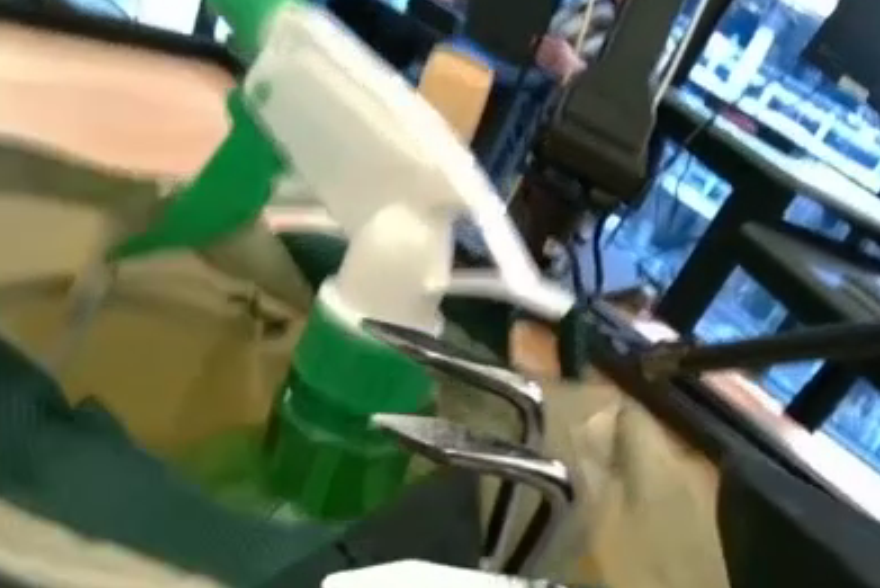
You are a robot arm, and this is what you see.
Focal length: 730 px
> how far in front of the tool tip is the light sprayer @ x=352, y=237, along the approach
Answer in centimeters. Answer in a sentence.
The axial distance from the jaws to the light sprayer @ x=352, y=237 is 3.7 centimeters.
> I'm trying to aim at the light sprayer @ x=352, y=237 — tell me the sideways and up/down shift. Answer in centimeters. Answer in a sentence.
The planar move that aligns the end effector with the light sprayer @ x=352, y=237 is 4.3 centimeters to the left and 3.0 centimeters up.
